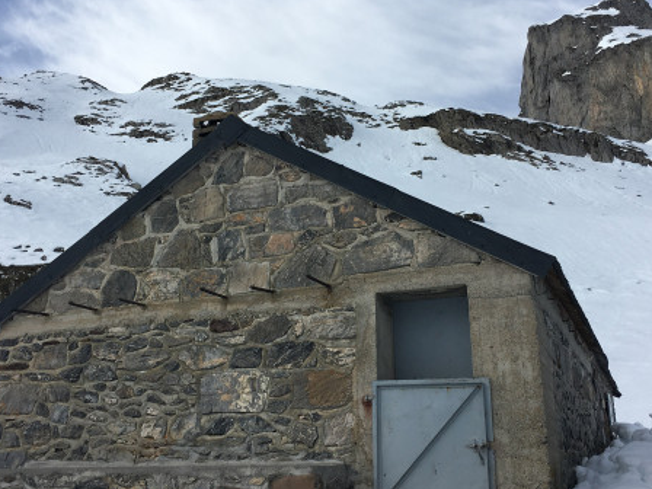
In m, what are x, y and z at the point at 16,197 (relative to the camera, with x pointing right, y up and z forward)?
(-14.94, 2.29, 30.28)

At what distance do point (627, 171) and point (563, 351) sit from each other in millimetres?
46643

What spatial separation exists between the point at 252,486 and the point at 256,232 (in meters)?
2.61

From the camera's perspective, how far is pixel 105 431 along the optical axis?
689 centimetres

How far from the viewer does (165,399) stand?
6744 millimetres

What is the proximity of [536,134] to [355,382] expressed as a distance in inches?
2123

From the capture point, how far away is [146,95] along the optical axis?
75502 millimetres

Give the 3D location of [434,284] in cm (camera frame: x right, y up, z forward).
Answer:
(104, -38, 609)

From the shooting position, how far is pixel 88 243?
757 centimetres

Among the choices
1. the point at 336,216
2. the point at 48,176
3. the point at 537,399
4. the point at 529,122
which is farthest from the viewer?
the point at 529,122

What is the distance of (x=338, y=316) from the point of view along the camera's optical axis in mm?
6382

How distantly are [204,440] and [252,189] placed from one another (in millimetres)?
2722

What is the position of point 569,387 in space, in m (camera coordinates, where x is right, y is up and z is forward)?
(2.86, -1.68, 7.49)

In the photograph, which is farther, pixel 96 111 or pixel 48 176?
pixel 96 111

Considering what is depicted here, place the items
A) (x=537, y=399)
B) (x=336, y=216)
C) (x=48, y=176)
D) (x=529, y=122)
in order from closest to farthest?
(x=537, y=399) < (x=336, y=216) < (x=48, y=176) < (x=529, y=122)

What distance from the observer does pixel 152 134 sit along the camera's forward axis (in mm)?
55313

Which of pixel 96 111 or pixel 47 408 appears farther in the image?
pixel 96 111

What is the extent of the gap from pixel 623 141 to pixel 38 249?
171 ft

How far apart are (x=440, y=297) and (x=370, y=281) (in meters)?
0.78

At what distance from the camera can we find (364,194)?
21.2 feet

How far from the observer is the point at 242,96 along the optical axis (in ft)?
229

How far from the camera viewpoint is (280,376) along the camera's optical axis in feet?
20.9

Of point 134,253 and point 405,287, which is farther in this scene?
point 134,253
